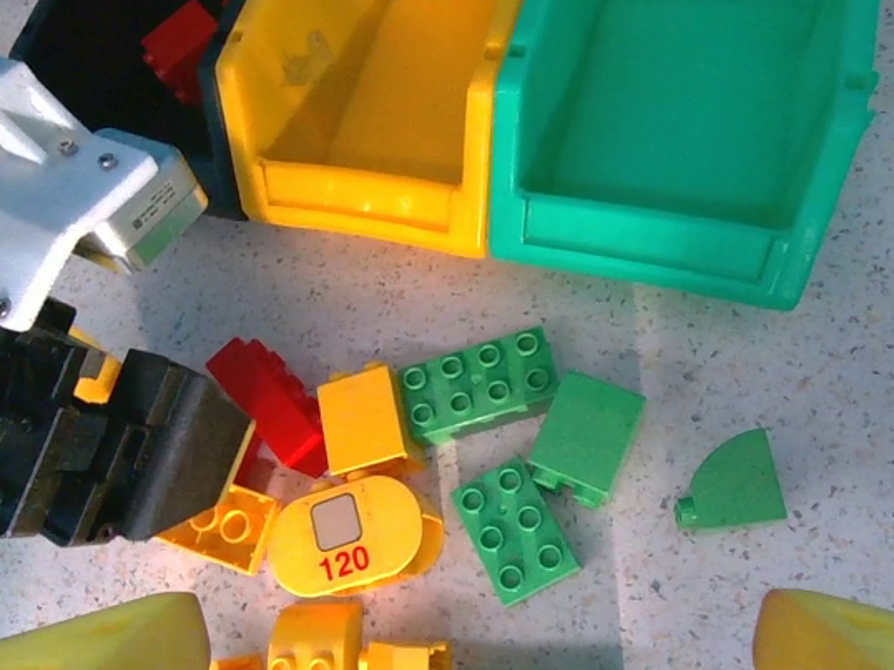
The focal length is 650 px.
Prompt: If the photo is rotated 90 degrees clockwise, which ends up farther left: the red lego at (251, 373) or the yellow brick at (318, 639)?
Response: the yellow brick

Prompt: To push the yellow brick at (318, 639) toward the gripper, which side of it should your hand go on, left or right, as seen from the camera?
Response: left

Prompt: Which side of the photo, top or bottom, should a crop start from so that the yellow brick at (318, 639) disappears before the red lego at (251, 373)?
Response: bottom

